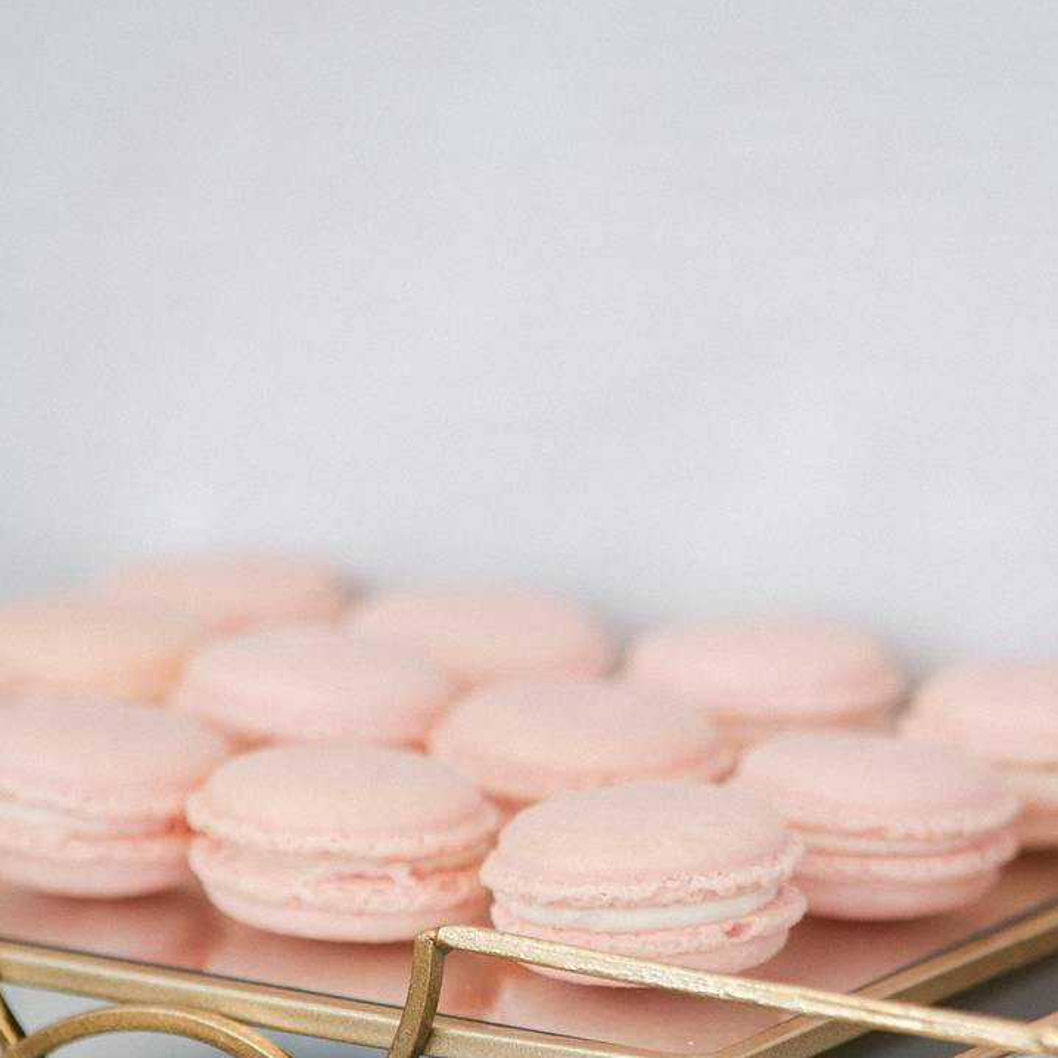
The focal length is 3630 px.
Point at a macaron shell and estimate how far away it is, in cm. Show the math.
Position in the image: (643, 848)
Endpoints: (489, 859), (797, 837)
Size in the image = √((797 - 489)² + (859 - 837)²) = 309 px
Real size ≈ 4.9 cm
Distance from the camera = focal length × real size / size in the image = 3630 × 4.9 / 309 = 57.6 cm
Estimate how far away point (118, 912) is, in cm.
62.0
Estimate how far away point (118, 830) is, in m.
0.62
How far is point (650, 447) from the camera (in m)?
0.74
